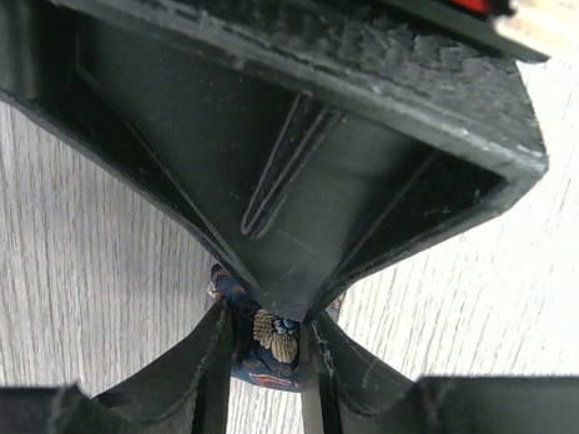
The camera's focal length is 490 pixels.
Q: please estimate depth for the surface at [507, 216]
In millimeters, please.
A: around 161 millimetres
Q: please estimate depth for the surface at [64, 253]
In millimeters, please.
A: around 153 millimetres
Q: please estimate depth for the surface at [125, 87]
In millimeters, please.
A: around 71 millimetres
Q: please estimate depth for the surface at [478, 346]
In millimeters, please.
A: around 177 millimetres
